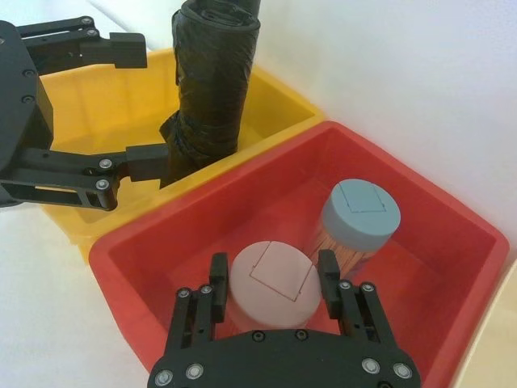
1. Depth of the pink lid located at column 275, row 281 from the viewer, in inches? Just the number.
6.1
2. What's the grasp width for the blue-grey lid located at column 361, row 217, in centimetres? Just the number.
4.5
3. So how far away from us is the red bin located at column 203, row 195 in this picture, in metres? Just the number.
0.206
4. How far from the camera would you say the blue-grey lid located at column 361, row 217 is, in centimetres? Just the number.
20.3
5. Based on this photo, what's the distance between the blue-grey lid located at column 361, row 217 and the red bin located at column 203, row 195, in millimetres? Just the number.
103
